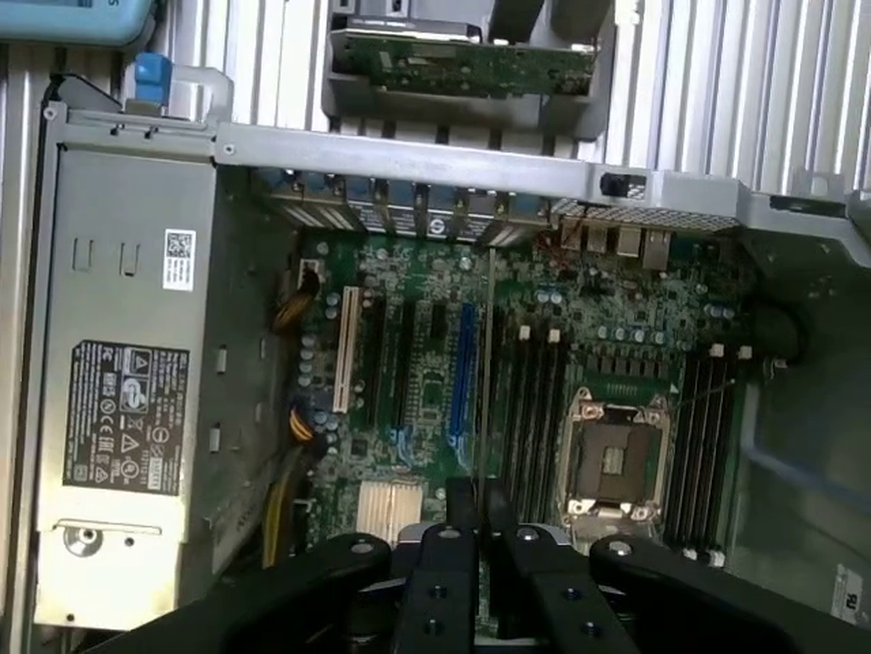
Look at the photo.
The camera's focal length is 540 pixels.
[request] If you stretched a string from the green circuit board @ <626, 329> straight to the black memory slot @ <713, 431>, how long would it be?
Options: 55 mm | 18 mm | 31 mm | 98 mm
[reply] 98 mm
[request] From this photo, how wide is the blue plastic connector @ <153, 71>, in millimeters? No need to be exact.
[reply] 14 mm
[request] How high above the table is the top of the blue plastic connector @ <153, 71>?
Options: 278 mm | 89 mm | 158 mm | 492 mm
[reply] 158 mm
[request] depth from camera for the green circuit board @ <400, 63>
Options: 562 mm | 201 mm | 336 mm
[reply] 336 mm
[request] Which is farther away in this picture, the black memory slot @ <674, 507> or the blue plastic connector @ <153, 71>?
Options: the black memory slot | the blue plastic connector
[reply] the black memory slot
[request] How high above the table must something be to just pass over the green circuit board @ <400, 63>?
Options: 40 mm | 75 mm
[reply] 75 mm
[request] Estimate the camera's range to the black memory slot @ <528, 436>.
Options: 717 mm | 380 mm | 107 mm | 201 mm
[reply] 380 mm
